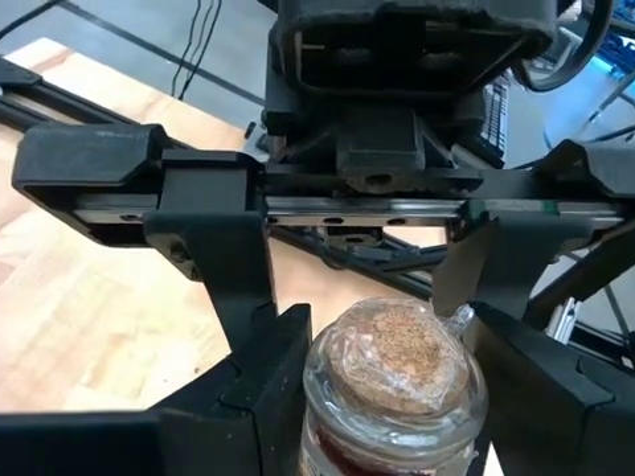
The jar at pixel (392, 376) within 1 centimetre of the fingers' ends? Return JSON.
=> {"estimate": false}
